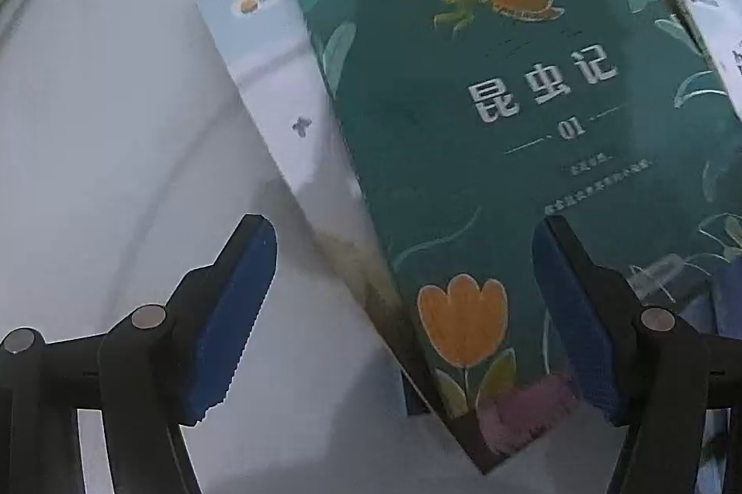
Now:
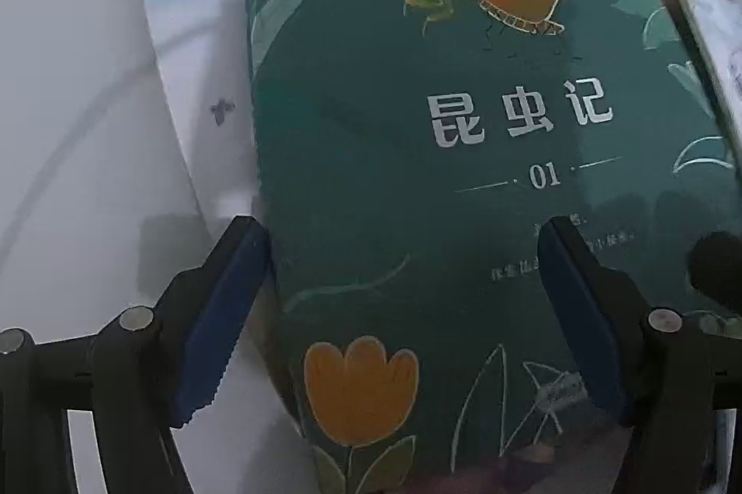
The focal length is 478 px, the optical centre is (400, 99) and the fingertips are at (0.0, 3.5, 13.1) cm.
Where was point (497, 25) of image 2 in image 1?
[509, 21]
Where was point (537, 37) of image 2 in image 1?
[543, 23]
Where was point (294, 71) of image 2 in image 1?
[360, 88]
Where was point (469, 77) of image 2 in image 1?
[496, 66]
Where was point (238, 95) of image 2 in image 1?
[316, 113]
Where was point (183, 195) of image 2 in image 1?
[281, 196]
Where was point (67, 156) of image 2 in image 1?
[179, 172]
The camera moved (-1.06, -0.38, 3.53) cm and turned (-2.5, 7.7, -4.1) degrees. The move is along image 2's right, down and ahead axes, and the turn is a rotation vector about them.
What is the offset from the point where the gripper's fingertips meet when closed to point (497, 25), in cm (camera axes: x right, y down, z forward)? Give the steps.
Match in image 1: (509, 21)
Lens distortion: small
With the camera's turn undone = (509, 21) rotated by (2.5, -7.7, 4.1) degrees = (450, 7)
Disparity in x = 450 - 497 = -47 px
Pixels from centre = 450 - 400 = 50 px
Depth = (focal length * move right - pixels from centre * move ahead) / disparity = (478 * (-1.06) - 50 * 3.53) / (-47) = (-506.68 - 176.5) / (-47) = -683.18 / (-47) = 14.5 cm
Right of the camera = (x - centre x) * depth / focal length = (497 - 400) * 14.5 / 478 = 2.9 cm
Down from the camera = (y - centre y) * depth / focal length = (25 - 99) * 14.5 / 478 = -2.2 cm
Offset = (right, down, depth) - fingertips = (2.9, -2.2, 14.5) - (0.0, 3.5, 13.1) = (2.9, -5.7, 1.4) cm
Would closing now pinch that exact spot? no
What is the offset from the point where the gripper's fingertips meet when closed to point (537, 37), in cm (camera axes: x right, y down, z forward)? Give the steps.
Match in image 1: (543, 23)
Lens distortion: small
With the camera's turn undone = (543, 23) rotated by (2.5, -7.7, 4.1) degrees = (482, 12)
Disparity in x = 482 - 537 = -55 px
Pixels from centre = 482 - 400 = 82 px
Depth = (focal length * move right - pixels from centre * move ahead) / disparity = (478 * (-1.06) - 82 * 3.53) / (-55) = (-506.68 - 289.46) / (-55) = -796.14 / (-55) = 14.5 cm
Right of the camera = (x - centre x) * depth / focal length = (537 - 400) * 14.5 / 478 = 4.2 cm
Down from the camera = (y - centre y) * depth / focal length = (37 - 99) * 14.5 / 478 = -1.9 cm
Offset = (right, down, depth) - fingertips = (4.2, -1.9, 14.5) - (0.0, 3.5, 13.1) = (4.2, -5.4, 1.4) cm
Would closing now pinch that exact spot? no
